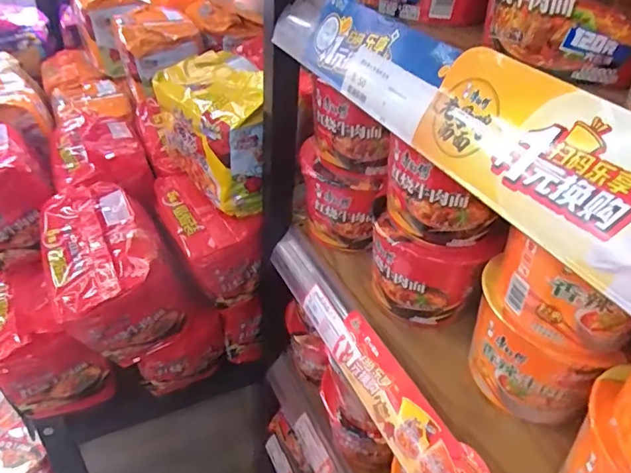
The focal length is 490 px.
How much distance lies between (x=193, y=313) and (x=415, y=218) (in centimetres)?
36.8

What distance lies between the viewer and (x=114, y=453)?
813mm

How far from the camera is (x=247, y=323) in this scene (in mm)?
754

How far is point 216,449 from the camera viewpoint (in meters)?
0.945

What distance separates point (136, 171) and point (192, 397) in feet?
1.278

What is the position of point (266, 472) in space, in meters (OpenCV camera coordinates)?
(-0.107, 0.518, 1.077)

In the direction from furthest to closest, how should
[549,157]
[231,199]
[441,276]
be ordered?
[231,199]
[441,276]
[549,157]

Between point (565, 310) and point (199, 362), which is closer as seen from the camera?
point (565, 310)

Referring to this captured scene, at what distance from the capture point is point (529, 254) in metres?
0.344

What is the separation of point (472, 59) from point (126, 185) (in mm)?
560

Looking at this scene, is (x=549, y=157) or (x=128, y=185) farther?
(x=128, y=185)

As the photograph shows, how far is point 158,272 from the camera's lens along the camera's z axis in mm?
589

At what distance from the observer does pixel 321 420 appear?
734 mm

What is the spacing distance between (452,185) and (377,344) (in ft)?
0.576

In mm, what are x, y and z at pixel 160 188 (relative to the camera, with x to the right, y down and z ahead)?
(-230, -71, 726)

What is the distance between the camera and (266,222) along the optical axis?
2.140 feet

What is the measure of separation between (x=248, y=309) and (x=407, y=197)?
376 mm

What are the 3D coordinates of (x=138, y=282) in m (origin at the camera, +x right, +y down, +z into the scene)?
(-0.205, 0.053, 0.565)

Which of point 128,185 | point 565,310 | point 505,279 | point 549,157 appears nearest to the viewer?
point 549,157

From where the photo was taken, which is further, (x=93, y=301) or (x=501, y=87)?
(x=93, y=301)

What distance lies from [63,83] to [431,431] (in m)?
0.959

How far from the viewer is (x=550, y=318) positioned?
1.153ft

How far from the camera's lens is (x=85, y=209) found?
2.094ft
